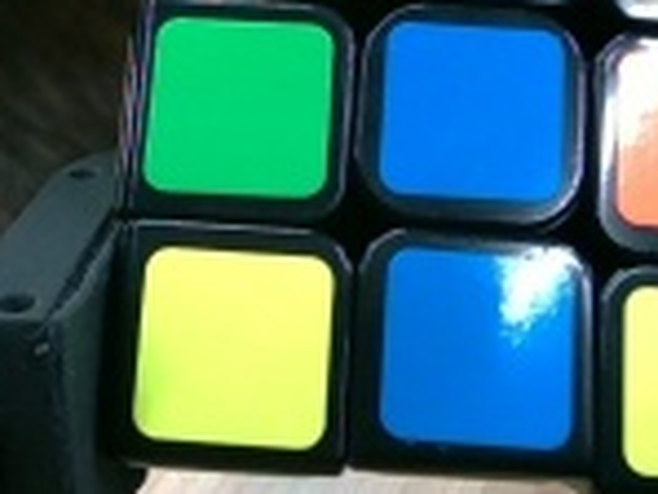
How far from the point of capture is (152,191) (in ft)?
0.290

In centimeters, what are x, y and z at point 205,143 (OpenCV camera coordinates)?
(-1.1, -1.0, 8.9)

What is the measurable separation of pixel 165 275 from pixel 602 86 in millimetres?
43

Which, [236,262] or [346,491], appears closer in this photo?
[236,262]

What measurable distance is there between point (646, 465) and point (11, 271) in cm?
5.7

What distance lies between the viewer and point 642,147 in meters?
0.087

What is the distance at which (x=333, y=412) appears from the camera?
0.086 metres

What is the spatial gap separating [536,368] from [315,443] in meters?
0.021

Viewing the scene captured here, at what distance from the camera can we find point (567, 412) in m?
0.085

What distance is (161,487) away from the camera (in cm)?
21.1

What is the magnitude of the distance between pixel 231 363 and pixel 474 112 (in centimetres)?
3.2

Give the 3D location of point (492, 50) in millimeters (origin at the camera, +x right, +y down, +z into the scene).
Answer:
(15, -18, 88)

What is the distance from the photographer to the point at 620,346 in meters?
0.085

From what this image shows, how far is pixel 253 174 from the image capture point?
0.089 metres

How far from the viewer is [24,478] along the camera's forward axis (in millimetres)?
77

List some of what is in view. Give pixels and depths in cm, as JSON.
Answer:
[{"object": "puzzle cube", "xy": [474, 138], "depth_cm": 8.8}]

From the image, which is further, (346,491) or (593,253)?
(346,491)
